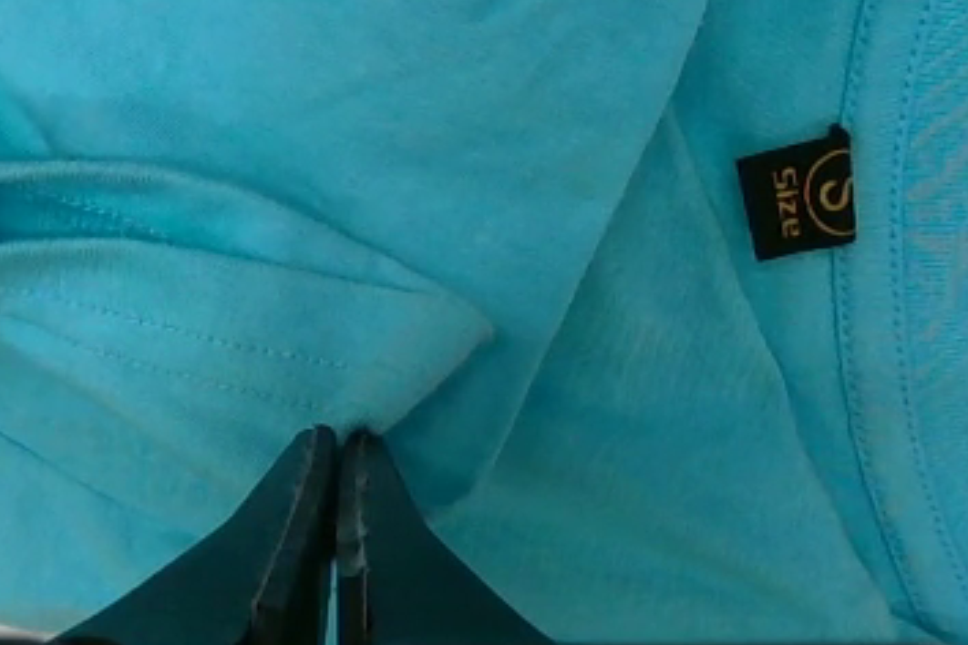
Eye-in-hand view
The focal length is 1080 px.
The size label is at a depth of 0.16 meters.
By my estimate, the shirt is 0.16 meters from the camera.
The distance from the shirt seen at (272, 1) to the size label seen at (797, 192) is 0.08 meters.
